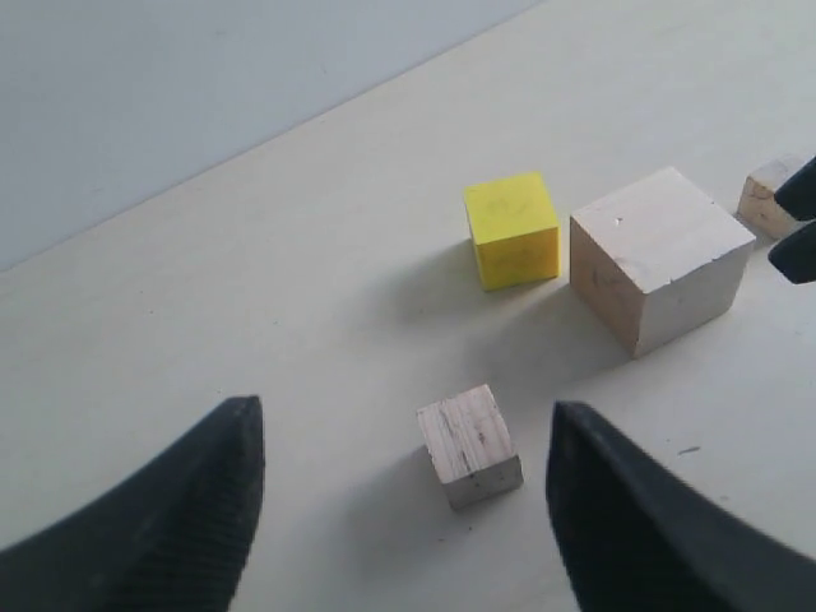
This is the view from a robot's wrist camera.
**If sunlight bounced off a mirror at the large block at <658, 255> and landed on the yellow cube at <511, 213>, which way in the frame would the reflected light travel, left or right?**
Left.

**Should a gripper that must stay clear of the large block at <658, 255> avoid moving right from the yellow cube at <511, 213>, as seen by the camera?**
Yes.

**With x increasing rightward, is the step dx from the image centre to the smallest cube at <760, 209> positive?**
Yes.

